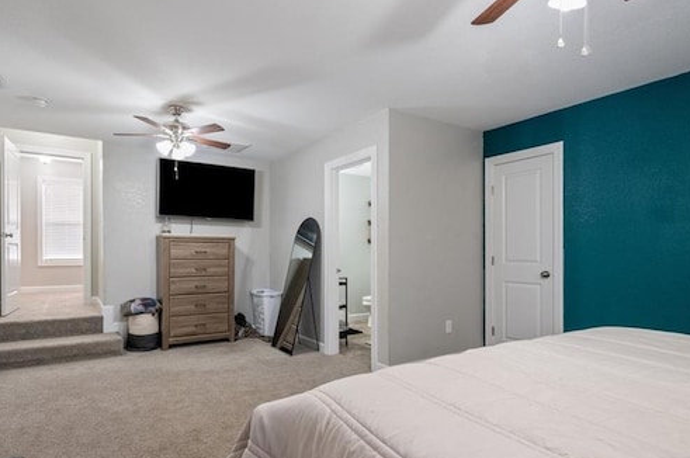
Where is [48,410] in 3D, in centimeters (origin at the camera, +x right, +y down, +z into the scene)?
(-211, 130, 241)

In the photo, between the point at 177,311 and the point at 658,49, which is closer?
the point at 658,49

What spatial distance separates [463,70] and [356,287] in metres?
4.09

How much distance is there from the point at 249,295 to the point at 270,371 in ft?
6.70

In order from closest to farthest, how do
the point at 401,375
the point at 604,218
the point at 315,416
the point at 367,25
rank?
the point at 315,416
the point at 401,375
the point at 367,25
the point at 604,218

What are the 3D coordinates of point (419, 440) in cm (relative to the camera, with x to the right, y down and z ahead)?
(16, 47, 82)

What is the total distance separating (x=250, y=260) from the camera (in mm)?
5358

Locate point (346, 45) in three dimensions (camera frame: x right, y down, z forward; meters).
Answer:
(-0.01, -1.15, 2.44)

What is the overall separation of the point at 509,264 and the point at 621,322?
3.47 feet

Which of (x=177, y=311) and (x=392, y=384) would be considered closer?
(x=392, y=384)

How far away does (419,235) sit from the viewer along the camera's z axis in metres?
3.76

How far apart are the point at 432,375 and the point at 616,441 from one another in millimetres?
490

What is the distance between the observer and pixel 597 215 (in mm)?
3401

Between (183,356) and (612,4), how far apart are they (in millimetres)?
4408

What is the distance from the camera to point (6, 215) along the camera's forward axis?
4.10m

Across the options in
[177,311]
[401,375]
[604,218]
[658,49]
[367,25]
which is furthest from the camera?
[177,311]

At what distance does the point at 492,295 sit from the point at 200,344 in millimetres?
3425

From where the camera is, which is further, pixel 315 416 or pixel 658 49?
pixel 658 49

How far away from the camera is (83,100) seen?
10.2ft

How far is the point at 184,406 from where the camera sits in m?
2.56

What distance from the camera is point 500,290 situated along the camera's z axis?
161 inches

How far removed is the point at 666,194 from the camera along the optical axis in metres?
3.06

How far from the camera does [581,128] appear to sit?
11.7ft
